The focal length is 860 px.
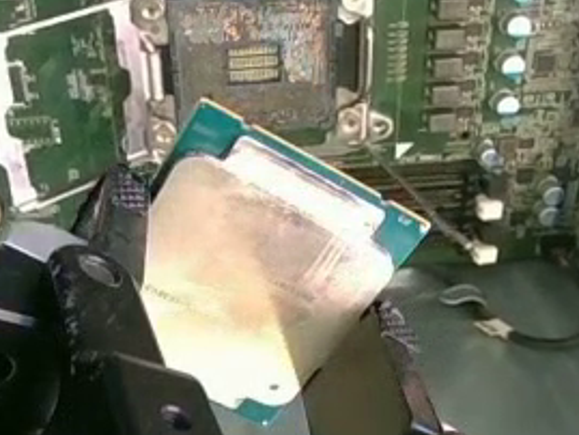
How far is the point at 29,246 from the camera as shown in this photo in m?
0.12

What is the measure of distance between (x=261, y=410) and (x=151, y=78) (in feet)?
0.59

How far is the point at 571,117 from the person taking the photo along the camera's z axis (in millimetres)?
340

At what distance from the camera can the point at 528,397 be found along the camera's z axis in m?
0.30

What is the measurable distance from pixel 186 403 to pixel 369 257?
64mm

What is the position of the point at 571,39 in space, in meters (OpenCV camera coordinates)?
(0.099, -0.062, 0.327)

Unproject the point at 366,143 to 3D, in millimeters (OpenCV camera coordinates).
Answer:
(28, -27, 336)

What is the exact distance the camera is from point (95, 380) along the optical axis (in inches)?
3.41

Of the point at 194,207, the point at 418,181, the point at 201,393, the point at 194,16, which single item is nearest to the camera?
the point at 201,393

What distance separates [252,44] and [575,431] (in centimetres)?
17.2

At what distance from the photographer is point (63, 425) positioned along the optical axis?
0.09m

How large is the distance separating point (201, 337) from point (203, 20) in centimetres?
18.3

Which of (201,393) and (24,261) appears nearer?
(201,393)

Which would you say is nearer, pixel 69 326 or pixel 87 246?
pixel 69 326

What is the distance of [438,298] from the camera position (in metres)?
0.36

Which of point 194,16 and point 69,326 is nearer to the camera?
point 69,326

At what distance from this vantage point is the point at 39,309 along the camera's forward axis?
4.19 inches

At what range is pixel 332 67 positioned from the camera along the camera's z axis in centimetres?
32.0

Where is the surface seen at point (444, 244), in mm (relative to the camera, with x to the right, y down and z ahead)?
(62, 12, 358)

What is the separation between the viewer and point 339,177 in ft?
0.47

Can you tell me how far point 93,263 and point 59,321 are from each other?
14mm

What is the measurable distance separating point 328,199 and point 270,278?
0.055 ft

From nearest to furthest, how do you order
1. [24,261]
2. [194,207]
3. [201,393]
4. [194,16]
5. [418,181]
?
1. [201,393]
2. [24,261]
3. [194,207]
4. [194,16]
5. [418,181]
